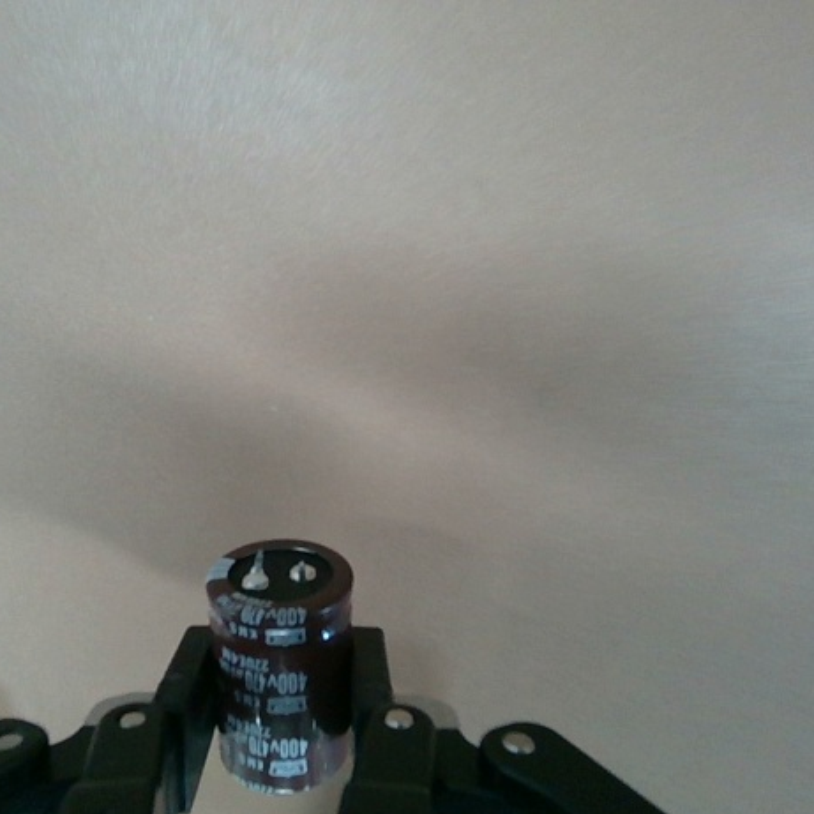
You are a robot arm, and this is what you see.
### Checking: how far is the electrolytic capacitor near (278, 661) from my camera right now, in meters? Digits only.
0.128

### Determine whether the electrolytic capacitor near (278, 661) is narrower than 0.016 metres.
no

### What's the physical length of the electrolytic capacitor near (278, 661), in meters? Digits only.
0.050

